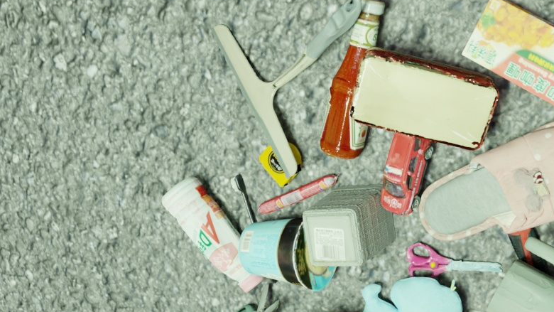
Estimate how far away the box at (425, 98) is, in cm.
78.7
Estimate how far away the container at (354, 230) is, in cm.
89.0
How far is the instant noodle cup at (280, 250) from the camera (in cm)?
95.8
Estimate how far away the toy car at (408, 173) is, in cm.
86.0
